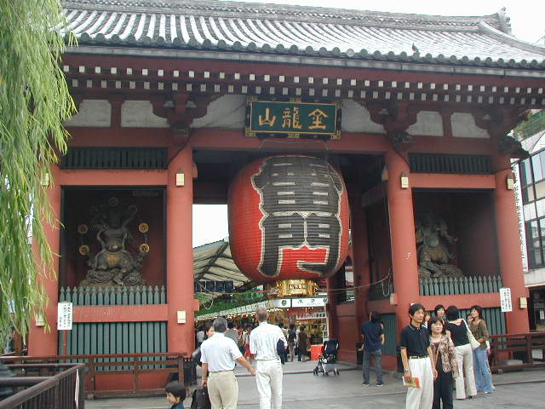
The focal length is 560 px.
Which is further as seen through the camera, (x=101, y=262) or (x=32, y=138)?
(x=101, y=262)

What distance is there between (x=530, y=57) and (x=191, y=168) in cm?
737

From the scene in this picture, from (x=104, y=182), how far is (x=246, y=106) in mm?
3042

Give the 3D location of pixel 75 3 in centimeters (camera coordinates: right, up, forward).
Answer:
(-518, 527, 1484)

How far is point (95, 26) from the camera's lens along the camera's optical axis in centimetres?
1259

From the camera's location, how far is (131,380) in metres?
10.2

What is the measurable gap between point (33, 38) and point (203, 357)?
153 inches

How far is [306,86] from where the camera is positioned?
404 inches

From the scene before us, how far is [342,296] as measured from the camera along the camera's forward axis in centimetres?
1567

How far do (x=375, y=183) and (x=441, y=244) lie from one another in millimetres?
2065

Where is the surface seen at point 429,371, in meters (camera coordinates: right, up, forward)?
(1.76, -1.87, 6.31)

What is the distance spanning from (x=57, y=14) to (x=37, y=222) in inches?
75.7

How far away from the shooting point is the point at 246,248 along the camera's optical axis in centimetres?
1088

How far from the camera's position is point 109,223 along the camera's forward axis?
11680mm

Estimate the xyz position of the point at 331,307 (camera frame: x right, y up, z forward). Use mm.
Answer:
(1677, -2907, 16000)

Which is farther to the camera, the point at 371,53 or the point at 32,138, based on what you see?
the point at 371,53

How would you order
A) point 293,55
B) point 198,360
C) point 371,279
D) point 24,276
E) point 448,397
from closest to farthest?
point 24,276
point 448,397
point 198,360
point 293,55
point 371,279

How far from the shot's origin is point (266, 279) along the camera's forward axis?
10969 mm

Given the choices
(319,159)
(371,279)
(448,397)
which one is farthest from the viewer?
(371,279)

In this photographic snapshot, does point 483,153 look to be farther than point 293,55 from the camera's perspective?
Yes

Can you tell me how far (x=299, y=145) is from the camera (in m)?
11.4

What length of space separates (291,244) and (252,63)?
3352 millimetres

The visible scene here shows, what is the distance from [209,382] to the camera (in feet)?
21.4
